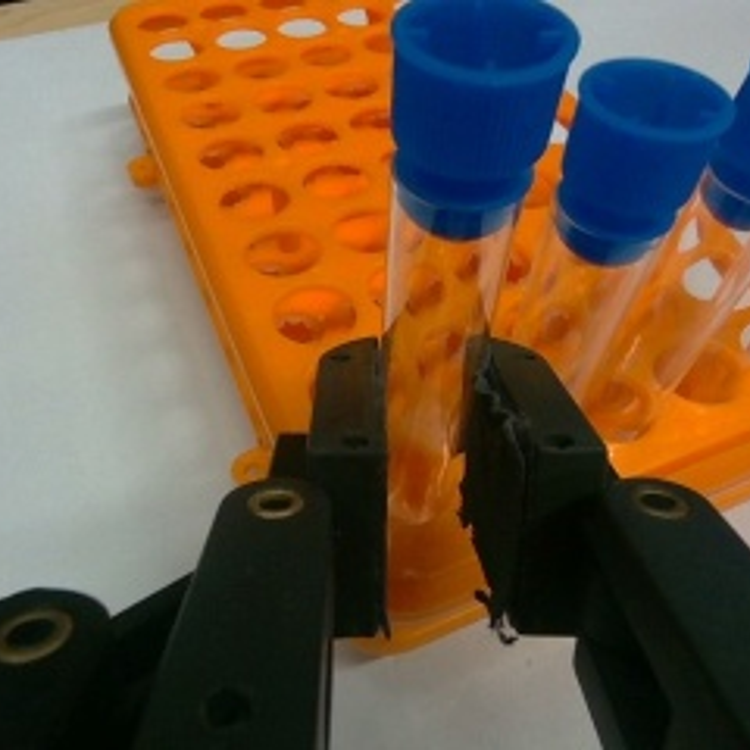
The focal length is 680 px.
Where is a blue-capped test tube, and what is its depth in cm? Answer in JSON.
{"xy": [651, 126], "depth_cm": 6.8}
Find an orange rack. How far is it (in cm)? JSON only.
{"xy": [257, 73], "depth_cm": 22.4}
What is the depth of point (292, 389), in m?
0.135
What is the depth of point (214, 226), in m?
0.170
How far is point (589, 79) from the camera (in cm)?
6.8
